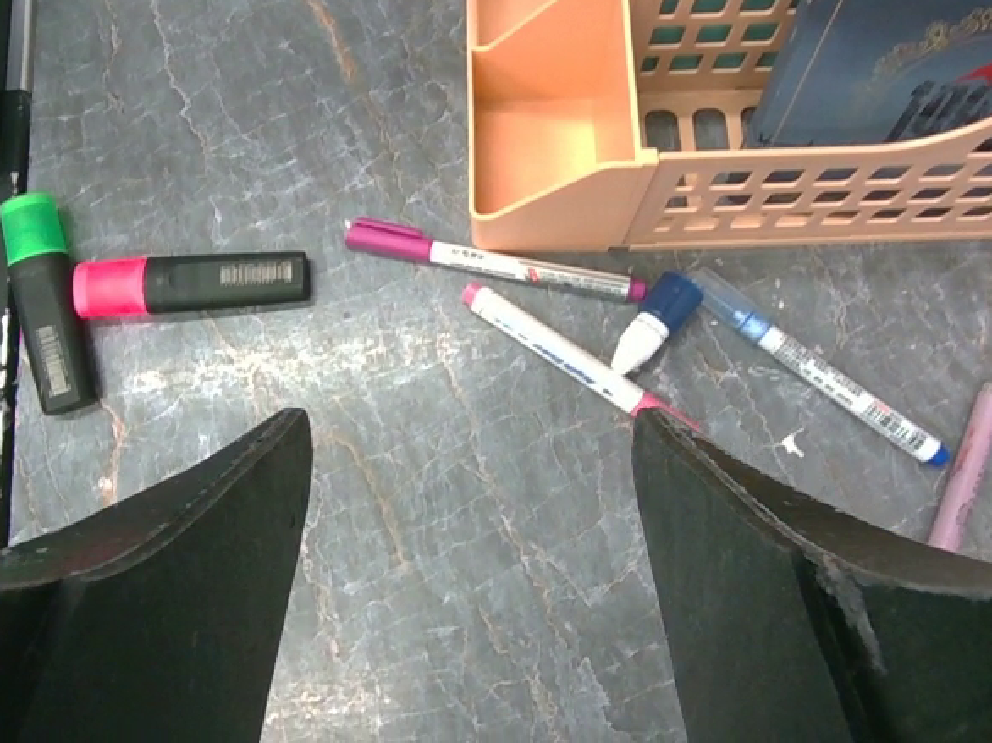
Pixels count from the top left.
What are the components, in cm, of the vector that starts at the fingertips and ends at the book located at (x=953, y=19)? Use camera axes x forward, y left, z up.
10.1, -16.6, 12.8
